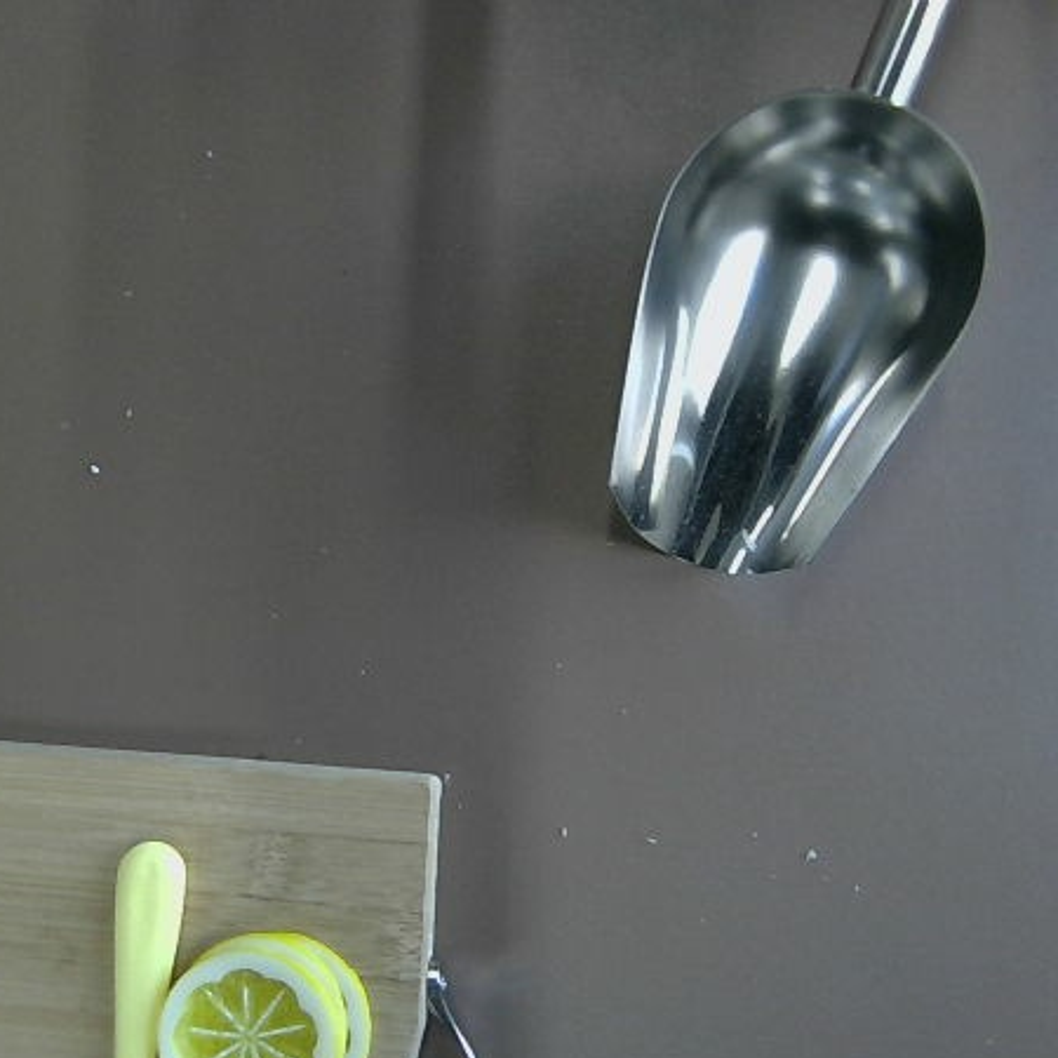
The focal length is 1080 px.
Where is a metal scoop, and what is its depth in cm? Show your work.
Pixel: (814, 264)
Opposite edges: (655, 241), (965, 318)
Size in the image = sqrt((965 - 655)^2 + (318 - 241)^2) = 319 px
Physical size: about 9.5 cm
Distance = focal length * physical size / size in the image = 1080 * 9.5 / 319 = 32.2 cm
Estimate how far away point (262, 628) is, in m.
0.378
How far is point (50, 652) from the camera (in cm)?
38.5
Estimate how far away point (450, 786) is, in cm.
37.0
